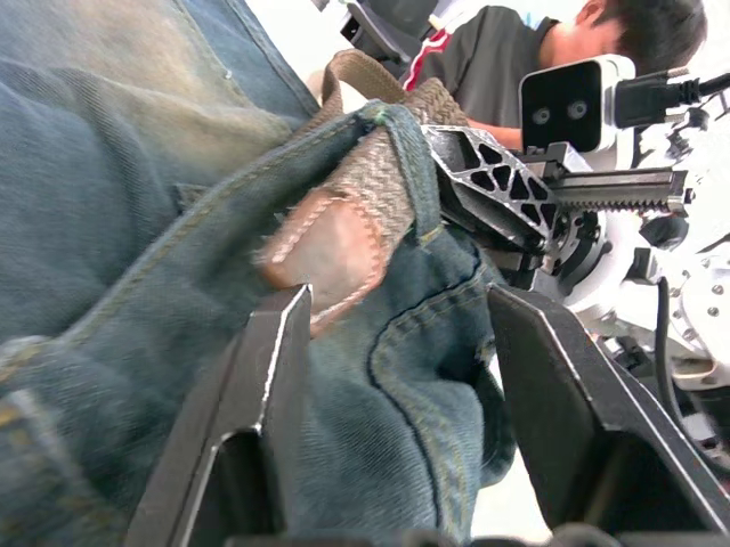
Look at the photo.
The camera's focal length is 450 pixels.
For pixel [145, 507] and pixel [576, 251], which is farther from the camera?
Out of pixel [145, 507] and pixel [576, 251], the one further from the camera is pixel [576, 251].
Which is farther away in this picture, pixel [173, 339] or pixel [72, 457]?
Between pixel [173, 339] and pixel [72, 457], the greater distance from the camera belongs to pixel [173, 339].
I'm trying to figure out if pixel [522, 182] or pixel [42, 350] is closer to the camera. Which?
Depth-wise, of pixel [522, 182] and pixel [42, 350], the nearer is pixel [42, 350].
Using depth, how far is pixel [222, 152] from pixel [42, 350]? No need to be exact.
Pixel [42, 350] lies at a distance from pixel [222, 152] of about 12 cm.
How much distance lies between pixel [72, 457] and pixel [173, 339], point to point? No need to be exact.
Taking depth into account, pixel [72, 457] and pixel [173, 339] are 4 cm apart.
